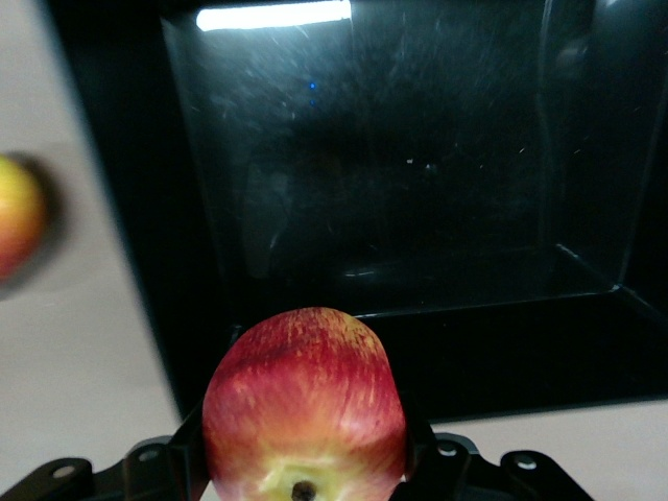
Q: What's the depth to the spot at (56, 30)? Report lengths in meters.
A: ~0.138 meters
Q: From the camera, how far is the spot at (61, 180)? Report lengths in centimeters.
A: ~25.5 centimeters
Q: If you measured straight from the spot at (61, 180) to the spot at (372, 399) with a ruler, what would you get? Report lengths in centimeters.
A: ~24.5 centimeters
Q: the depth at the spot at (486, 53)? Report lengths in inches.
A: ~9.3 inches
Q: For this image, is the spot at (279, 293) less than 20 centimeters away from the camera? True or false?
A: False
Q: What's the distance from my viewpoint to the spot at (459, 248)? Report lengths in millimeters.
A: ~289 millimeters
